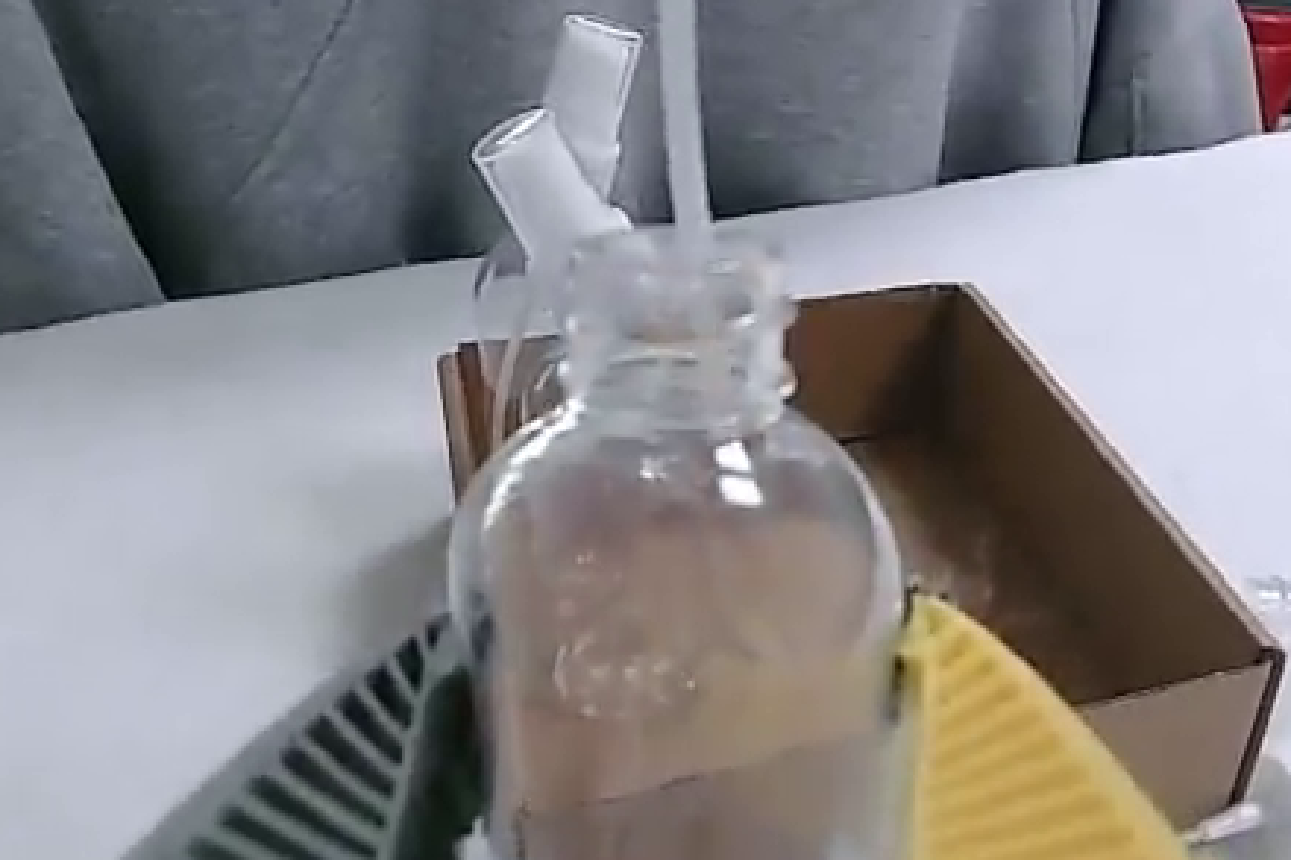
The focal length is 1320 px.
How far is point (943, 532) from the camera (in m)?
0.352
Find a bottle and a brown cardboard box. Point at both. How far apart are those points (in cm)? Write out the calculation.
Bottle: pixel (679, 585), depth ≈ 11.0 cm
Brown cardboard box: pixel (1019, 512), depth ≈ 34.8 cm
Offset across the image ≈ 9.9 cm
Depth offset = 34.8 - 11.0 = 23.8 cm
Straight-line distance = √(offset across the image² + depth offset²) = √(9.9² + 23.8²) = 25.8 cm
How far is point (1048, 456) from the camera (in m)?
0.331
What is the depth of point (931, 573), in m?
0.339
